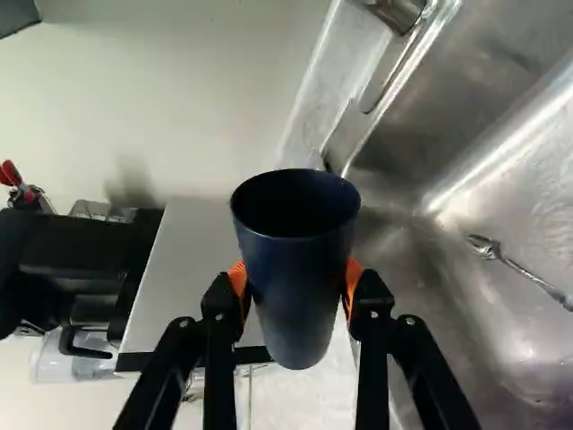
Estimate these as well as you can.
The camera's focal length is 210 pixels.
What depth would a depth sensor at the camera report for the point at (55, 308) (cm)? Digits only. 47.2
Does the gap between the lens and the point at (164, 142) exceed 21 cm? (yes/no) yes
What's the z-distance of the point at (538, 269) from the camera (cm)? Digits only. 28.1
What's the range from the camera to the point at (90, 25) (cm)? Digits only. 32.2
